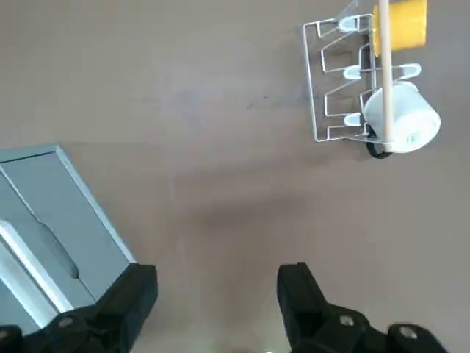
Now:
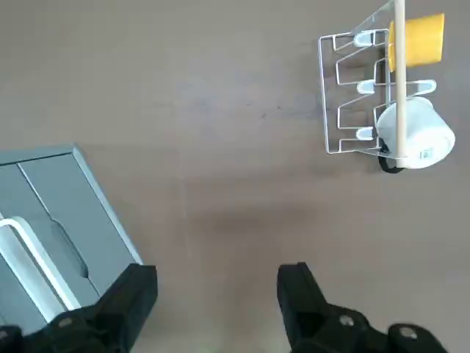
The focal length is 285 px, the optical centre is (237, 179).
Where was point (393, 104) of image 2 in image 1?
[380, 90]
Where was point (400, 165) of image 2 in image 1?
[388, 149]
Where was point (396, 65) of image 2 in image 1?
[381, 49]
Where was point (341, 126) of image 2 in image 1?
[328, 114]
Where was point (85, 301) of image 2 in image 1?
[77, 302]
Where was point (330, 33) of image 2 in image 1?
[313, 21]
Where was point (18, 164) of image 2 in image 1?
[0, 165]
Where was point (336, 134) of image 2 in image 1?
[324, 121]
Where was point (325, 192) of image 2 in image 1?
[316, 180]
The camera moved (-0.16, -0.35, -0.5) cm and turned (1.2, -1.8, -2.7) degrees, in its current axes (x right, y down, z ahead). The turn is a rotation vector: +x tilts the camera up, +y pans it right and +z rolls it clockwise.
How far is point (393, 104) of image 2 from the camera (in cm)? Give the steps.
Same point in image 1: (380, 90)
Lens distortion: small
Without the rotation = (380, 90) rotated by (-1.2, 1.8, 2.7) degrees = (394, 102)
Parallax in y = 102 − 104 = -2 px, too small to triangulate
Estimated depth ≈ 47.5 cm
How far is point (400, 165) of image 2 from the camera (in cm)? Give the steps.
Same point in image 1: (388, 149)
Lens distortion: small
Without the rotation = (388, 149) rotated by (-1.2, 1.8, 2.7) degrees = (401, 162)
Parallax in y = 162 − 165 = -3 px, too small to triangulate
Estimated depth ≈ 43.8 cm
